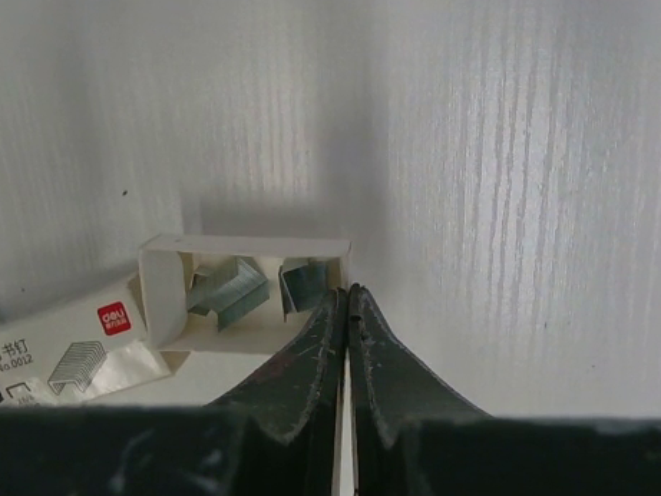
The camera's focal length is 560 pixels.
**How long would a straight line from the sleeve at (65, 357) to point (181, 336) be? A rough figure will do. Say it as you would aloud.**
four centimetres

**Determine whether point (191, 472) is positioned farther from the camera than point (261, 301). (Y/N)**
N

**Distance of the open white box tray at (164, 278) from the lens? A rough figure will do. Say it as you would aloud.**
fifteen centimetres

